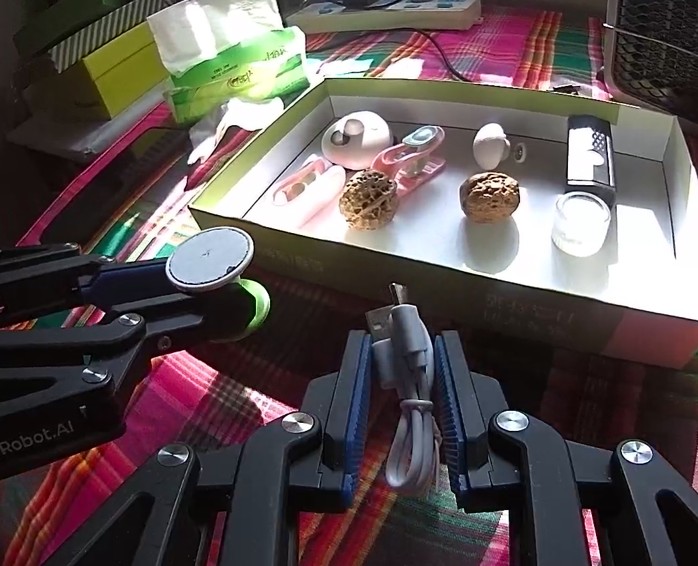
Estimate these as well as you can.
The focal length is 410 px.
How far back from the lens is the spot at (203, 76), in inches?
The estimated depth of the spot at (203, 76) from the camera is 13.4 in.
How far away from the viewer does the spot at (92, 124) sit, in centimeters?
The range from the camera to the spot at (92, 124) is 47.7 cm.
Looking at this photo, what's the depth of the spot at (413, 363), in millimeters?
In camera coordinates, the spot at (413, 363) has a depth of 113 mm.
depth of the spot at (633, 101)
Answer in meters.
The depth of the spot at (633, 101) is 0.218 m.
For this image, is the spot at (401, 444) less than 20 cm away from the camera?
yep
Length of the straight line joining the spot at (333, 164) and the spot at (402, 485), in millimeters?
The vector from the spot at (333, 164) to the spot at (402, 485) has a length of 198 mm.
